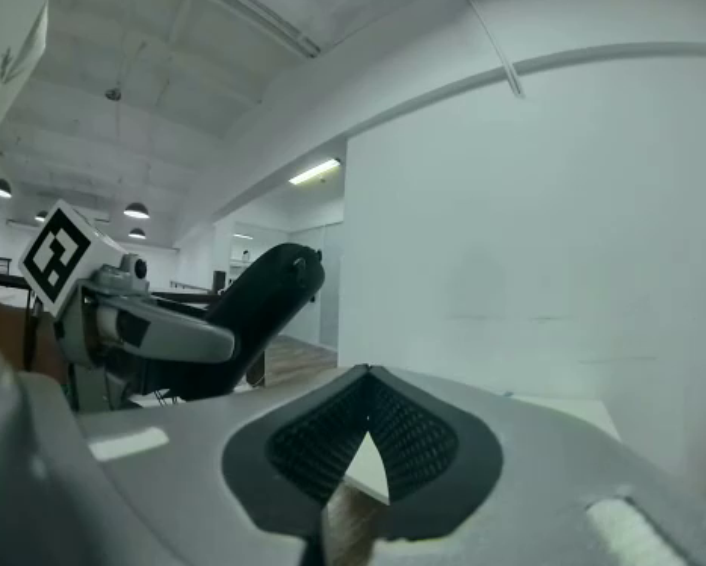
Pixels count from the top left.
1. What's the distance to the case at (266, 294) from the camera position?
17.1 cm
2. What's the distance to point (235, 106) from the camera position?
230.3 cm
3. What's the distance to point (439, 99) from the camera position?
83.4 cm
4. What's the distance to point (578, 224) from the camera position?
52.3 cm
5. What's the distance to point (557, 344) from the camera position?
56.9 cm
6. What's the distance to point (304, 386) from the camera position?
8.7 cm
